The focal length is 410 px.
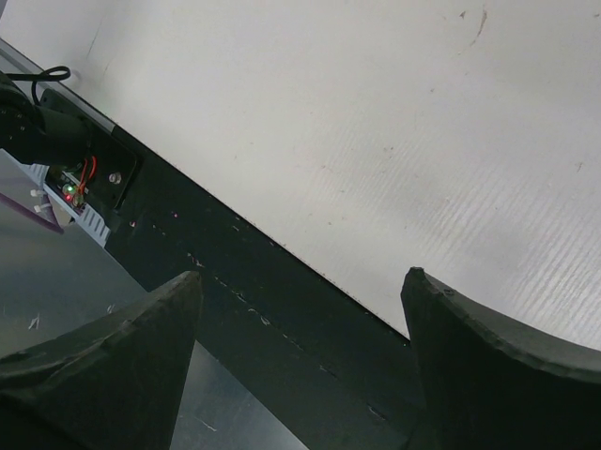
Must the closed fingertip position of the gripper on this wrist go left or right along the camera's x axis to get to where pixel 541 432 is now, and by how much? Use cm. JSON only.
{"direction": "right", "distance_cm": 3.8}

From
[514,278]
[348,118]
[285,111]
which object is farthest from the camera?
[285,111]

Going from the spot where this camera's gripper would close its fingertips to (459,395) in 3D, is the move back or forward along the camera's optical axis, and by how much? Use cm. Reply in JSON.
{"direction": "back", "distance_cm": 5.2}

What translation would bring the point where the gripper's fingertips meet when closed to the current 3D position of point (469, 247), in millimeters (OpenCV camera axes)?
(124, -2, 147)

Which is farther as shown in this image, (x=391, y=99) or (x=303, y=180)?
(x=303, y=180)

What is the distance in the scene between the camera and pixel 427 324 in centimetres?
12.0

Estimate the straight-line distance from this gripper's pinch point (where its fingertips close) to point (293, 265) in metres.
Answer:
0.211

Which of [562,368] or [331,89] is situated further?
[331,89]

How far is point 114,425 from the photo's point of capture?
0.271 feet

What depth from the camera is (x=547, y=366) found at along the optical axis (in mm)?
63

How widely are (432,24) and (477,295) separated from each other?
21.2cm

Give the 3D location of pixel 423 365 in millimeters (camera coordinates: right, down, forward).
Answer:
(38, 44, 125)

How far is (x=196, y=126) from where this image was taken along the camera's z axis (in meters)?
0.415

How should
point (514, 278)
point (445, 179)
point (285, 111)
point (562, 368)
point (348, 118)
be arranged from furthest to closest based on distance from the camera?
point (285, 111)
point (348, 118)
point (445, 179)
point (514, 278)
point (562, 368)

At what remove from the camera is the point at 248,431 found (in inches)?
14.70

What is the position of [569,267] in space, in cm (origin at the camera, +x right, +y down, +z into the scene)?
(18.1, 2.9, 26.8)

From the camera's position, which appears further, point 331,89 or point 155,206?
point 155,206

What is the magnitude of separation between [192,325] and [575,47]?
305 millimetres

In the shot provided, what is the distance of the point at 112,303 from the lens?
45.8 cm

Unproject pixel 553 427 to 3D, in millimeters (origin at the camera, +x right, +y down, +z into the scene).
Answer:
(38, 31, 60)

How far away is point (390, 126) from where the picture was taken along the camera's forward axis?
32.7 cm

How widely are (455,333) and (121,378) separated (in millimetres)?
77

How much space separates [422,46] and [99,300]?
428mm

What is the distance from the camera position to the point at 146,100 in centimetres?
44.9

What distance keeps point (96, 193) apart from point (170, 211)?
117 mm

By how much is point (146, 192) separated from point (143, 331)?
373mm

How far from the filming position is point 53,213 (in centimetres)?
51.5
